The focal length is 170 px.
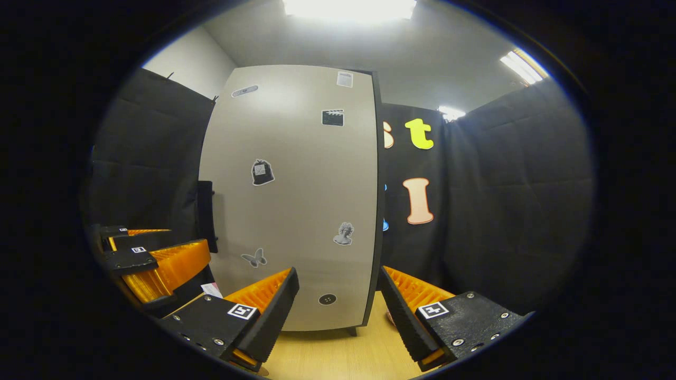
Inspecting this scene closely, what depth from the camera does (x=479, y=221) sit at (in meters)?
0.664

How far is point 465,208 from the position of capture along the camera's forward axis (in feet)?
2.553

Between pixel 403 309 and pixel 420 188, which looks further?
pixel 420 188

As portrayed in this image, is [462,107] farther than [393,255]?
Yes

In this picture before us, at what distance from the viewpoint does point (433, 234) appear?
876 mm

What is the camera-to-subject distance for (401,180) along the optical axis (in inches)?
37.01

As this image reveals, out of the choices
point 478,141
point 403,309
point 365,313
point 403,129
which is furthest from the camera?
point 403,129

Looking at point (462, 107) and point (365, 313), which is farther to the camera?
point (462, 107)

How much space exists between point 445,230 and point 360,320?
81.2 cm

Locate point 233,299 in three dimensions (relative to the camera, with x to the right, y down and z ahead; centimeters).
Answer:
(-7.0, 7.9, 7.4)

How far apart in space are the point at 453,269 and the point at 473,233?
27.3 cm

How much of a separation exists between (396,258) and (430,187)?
1.709ft

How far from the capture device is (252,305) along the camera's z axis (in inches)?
2.93

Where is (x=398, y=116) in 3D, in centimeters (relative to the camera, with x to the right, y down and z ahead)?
(44.4, -64.9, 107.8)

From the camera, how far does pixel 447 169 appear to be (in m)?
0.952

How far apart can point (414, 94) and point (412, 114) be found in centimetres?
35.8

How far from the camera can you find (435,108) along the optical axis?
1.125 m

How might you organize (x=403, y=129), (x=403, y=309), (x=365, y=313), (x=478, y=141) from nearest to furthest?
(x=403, y=309)
(x=365, y=313)
(x=478, y=141)
(x=403, y=129)

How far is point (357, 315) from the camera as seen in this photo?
334 millimetres

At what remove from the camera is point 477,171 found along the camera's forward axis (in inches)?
28.83

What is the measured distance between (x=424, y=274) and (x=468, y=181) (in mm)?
705

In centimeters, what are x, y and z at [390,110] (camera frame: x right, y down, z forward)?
(38.9, -71.6, 109.3)

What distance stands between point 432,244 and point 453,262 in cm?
19.3
